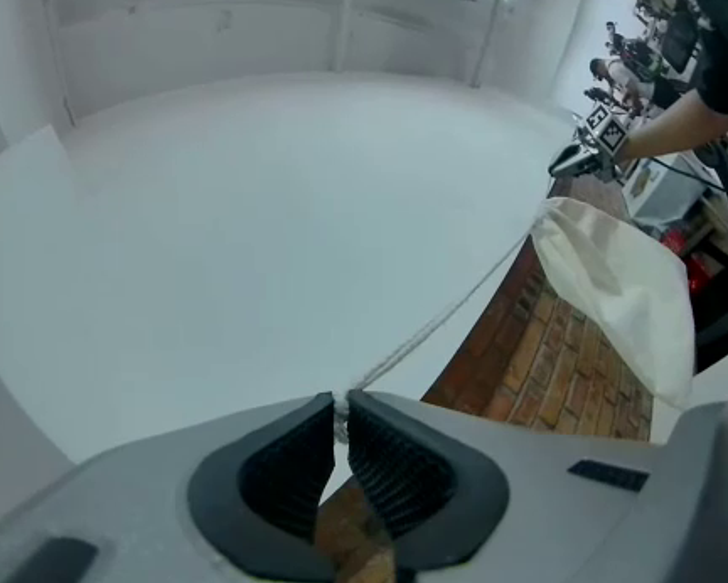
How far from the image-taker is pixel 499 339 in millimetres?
572

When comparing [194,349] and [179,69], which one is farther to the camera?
[179,69]

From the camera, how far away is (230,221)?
42.3 centimetres

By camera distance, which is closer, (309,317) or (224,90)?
(309,317)

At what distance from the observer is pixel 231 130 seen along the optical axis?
65.7 cm

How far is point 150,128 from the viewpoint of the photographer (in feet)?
2.014

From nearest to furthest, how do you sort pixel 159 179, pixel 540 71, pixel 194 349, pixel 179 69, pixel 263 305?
pixel 194 349
pixel 263 305
pixel 159 179
pixel 179 69
pixel 540 71

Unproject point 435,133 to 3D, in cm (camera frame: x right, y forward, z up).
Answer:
(30.9, 93.0, 64.4)

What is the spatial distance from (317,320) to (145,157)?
0.692m

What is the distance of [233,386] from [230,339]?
0.063m

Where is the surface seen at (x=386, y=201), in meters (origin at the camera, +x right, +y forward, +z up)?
(0.053, 0.551, 0.202)

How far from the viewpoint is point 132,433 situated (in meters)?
0.205

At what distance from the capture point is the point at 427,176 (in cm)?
66.7

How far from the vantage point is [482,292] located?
1.449 feet

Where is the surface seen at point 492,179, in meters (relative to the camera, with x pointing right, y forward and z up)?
(0.434, 0.760, 0.362)

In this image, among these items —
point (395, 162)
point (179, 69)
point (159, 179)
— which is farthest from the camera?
point (179, 69)

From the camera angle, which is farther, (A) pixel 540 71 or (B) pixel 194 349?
(A) pixel 540 71

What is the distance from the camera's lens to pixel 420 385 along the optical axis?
32.4cm

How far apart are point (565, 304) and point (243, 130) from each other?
115.0 cm

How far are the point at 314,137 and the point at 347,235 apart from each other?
1.528 ft

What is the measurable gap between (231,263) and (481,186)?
0.710 meters

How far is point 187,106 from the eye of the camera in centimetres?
76.9

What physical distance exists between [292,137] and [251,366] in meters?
0.690
